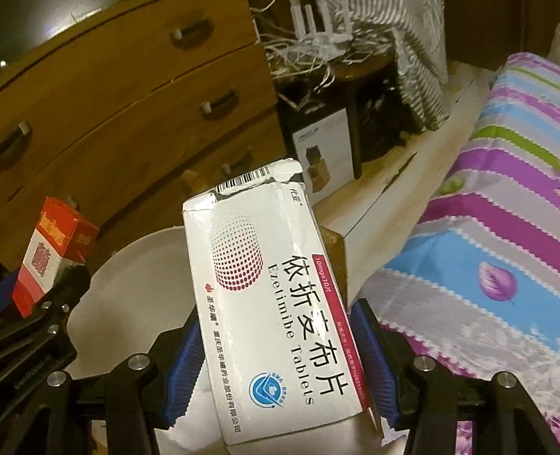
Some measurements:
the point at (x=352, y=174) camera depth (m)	1.10
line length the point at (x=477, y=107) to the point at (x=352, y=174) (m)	1.04
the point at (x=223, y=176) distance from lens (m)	0.77
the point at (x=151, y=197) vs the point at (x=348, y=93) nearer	point at (x=151, y=197)
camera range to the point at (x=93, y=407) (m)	0.06
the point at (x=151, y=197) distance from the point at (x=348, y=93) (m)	0.68
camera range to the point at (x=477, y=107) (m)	1.35
